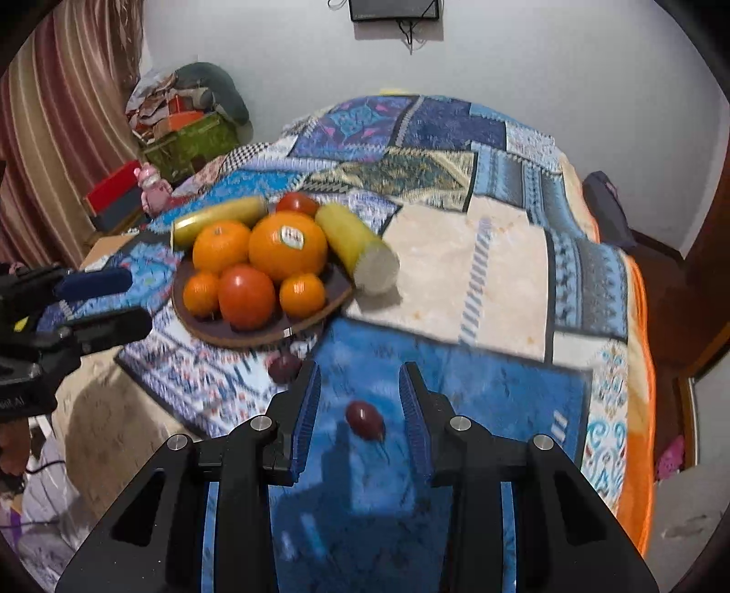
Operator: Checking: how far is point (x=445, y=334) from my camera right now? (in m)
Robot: 0.201 meters
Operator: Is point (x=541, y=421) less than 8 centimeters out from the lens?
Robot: No
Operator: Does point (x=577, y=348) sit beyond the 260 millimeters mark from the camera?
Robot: No
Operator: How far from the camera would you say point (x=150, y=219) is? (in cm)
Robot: 83.7 centimeters
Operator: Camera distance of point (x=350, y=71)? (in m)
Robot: 1.058 meters
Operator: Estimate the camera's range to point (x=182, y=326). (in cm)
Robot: 21.5 centimeters
